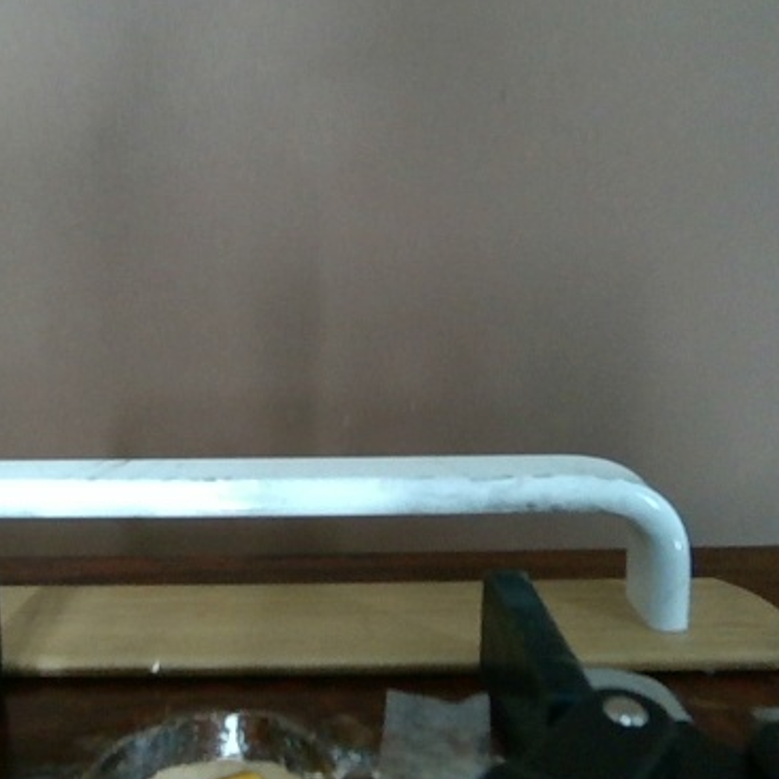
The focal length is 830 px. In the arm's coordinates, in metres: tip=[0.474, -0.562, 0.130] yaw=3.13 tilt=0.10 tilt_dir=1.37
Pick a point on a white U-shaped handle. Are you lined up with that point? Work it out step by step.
White U-shaped handle: at (266, 487)
Where the gripper would land: (272, 403)
Offset right in the image: about 0.005 m
Offset up in the image: about 0.022 m, after correcting for the viewing angle (in raw pixels, the point is below the landing spot)
Image right, in the arm's axes = (cos(yaw), sin(yaw)) = (cos(3.13), sin(3.13)) = (-1.000, 0.012)
Image up, in the arm's axes = (-sin(yaw), cos(yaw)) = (-0.012, -1.000)
Move = offset right * image right + offset up * image up = 0.005 * (-1.000, 0.012) + 0.022 * (-0.012, -1.000) = (-0.005, -0.022) m
Goal = tip + move = (0.474, -0.562) + (-0.005, -0.022) = (0.469, -0.584) m
Length of the move = sqrt((-0.005)^2 + (-0.022)^2) = 0.023 m
Lined up (within 0.02 m)? 0.023 >= 0.02, so no
